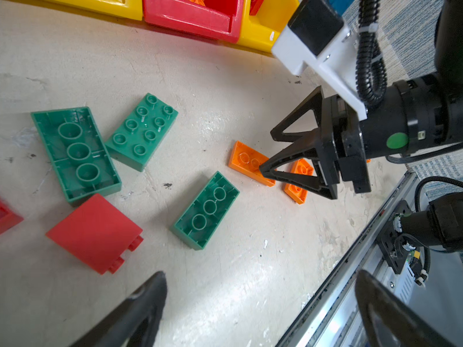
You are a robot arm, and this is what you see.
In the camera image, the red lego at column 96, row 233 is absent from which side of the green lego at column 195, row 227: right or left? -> right
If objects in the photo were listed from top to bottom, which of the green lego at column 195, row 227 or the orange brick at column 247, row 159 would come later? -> the green lego
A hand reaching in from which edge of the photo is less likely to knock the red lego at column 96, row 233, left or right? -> right
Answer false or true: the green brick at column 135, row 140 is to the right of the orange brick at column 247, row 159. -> false
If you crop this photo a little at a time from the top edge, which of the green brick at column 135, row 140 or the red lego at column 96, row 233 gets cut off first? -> the green brick
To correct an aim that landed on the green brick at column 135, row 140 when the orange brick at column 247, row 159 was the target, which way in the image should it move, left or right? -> right
